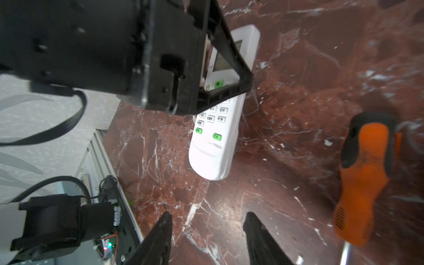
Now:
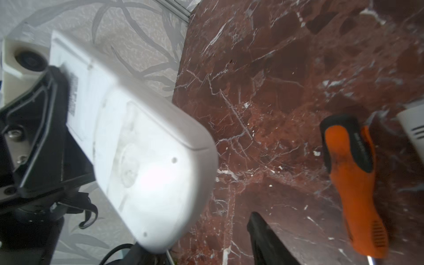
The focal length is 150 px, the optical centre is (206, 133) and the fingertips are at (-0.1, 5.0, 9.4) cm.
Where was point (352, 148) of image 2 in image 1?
[387, 151]
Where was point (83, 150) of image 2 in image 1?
out of view
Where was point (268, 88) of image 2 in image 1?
[298, 54]
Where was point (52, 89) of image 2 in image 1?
out of view
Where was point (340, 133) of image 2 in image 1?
[381, 133]
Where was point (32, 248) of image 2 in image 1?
out of view
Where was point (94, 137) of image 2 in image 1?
out of view
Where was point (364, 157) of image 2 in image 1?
[391, 163]
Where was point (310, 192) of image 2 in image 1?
[306, 177]
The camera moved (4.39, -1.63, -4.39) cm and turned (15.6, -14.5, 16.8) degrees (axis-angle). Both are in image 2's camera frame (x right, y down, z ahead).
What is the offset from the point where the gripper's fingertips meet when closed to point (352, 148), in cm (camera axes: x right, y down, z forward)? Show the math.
Match in image 1: (387, 151)
Lens distortion: small
Without the rotation = (387, 151) rotated by (-15.6, 14.5, -16.8) degrees = (536, 123)
Parallax in x = 536 − 352 = 184 px
Pixels from centre = 536 − 206 = 330 px
Depth = (focal length × move right − pixels from centre × move ahead) ÷ parallax = (150 × 4.39 − 330 × (-4.39)) ÷ 184 = (658.5 − (-1448.7)) ÷ 184 = 2107.2 ÷ 184 = 11.5 cm
Right of the camera ≈ 11.3 cm
Down from the camera ≈ 1.0 cm
From the fingertips = (right, down, depth) − fingertips = (11.3, 1.0, 11.5) − (-0.1, 5.0, 9.4) = (11.4, -4.0, 2.1) cm
Between the fingers? no
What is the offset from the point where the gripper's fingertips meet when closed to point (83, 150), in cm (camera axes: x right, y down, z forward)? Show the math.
Match in image 1: out of view, so can't triangulate
Depth by eye ≈ 8.9 cm
Right of the camera = (x − centre x) × depth ÷ focal length = (83 − 206) × 8.9 ÷ 150 = -7.3 cm
Down from the camera = (y − centre y) × depth ÷ focal length = (150 − 133) × 8.9 ÷ 150 = 1.0 cm
From the fingertips = (right, down, depth) − fingertips = (-7.3, 1.0, 8.9) − (-0.1, 5.0, 9.4) = (-7.2, -4.0, -0.5) cm
Between the fingers? no
